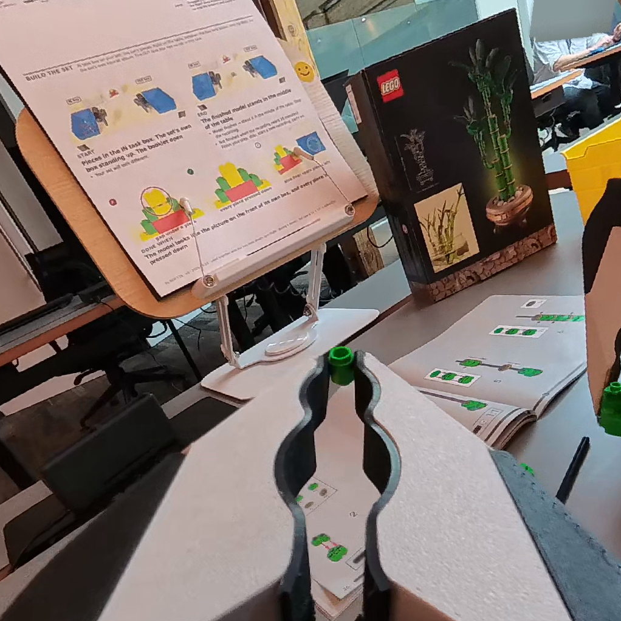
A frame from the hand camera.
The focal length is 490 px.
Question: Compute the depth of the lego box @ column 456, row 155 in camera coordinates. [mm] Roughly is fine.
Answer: about 593mm

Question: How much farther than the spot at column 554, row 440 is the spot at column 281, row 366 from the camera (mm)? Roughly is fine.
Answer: about 310mm

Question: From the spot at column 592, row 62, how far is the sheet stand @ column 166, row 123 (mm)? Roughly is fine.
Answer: about 4363mm

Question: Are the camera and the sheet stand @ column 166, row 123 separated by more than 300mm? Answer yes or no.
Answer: yes

